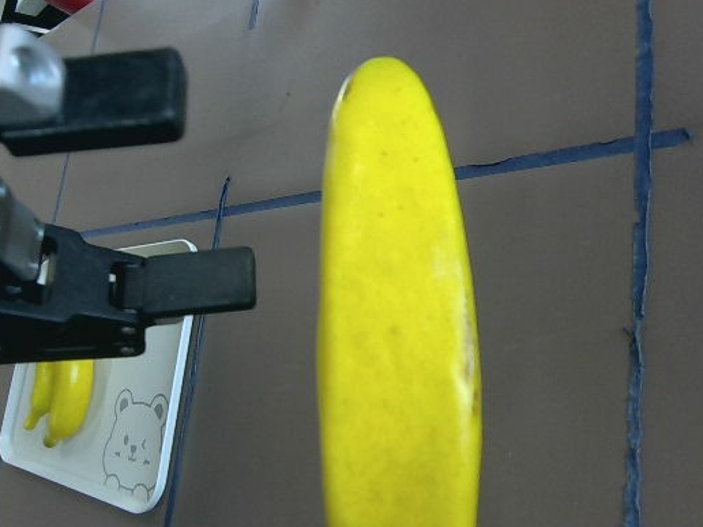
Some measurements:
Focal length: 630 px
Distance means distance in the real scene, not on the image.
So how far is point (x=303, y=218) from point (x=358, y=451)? Approx. 17.5 inches
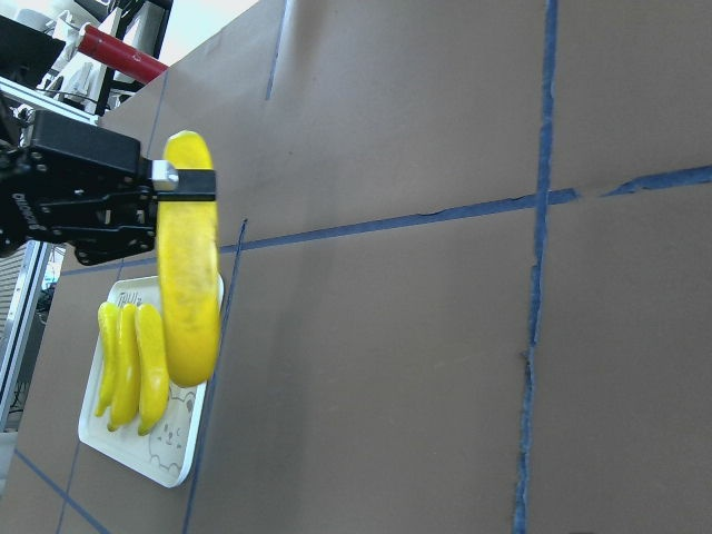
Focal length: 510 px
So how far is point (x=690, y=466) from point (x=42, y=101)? Approx. 54.0 inches
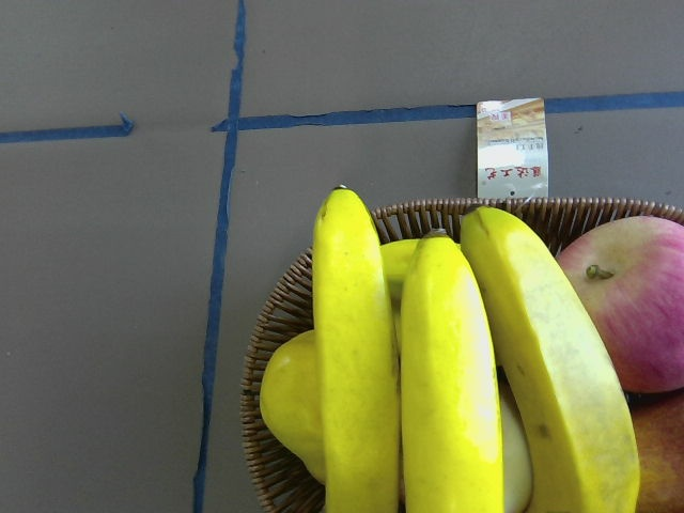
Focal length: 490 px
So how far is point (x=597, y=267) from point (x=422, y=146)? Approx. 5.8 inches
